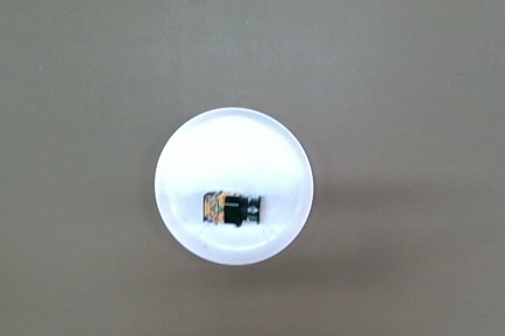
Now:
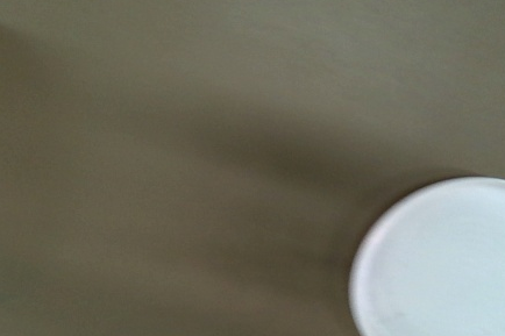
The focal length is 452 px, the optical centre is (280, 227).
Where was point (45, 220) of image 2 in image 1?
out of view
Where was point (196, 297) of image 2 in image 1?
[66, 262]
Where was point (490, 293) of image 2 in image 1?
[256, 191]
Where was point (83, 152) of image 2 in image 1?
out of view
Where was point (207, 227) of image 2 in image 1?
[55, 209]
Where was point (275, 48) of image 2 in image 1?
[52, 77]
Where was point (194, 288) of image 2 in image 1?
[63, 256]
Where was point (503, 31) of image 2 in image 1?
[186, 20]
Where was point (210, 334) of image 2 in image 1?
[86, 286]
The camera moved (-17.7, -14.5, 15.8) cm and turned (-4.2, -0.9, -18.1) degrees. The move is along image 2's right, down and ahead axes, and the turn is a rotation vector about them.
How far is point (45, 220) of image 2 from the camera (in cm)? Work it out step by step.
Match in image 1: out of view, so can't triangulate
Depth by eye ≈ 40.2 cm
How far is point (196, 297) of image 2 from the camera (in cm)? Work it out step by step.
Match in image 1: (66, 262)
Lens distortion: small
With the camera's turn undone = (66, 262) rotated by (4.2, 0.9, 18.1) degrees = (79, 163)
Shift in y = 163 − 297 = -134 px
Pixels from centre = 163 − 227 = -64 px
Depth = (focal length × move down − pixels from centre × move ahead) ÷ shift = (452 × (-14.5) − (-64) × 15.8) ÷ (-134) = (-6554 − (-1011.2)) ÷ (-134) = -5542.8 ÷ (-134) = 41.4 cm
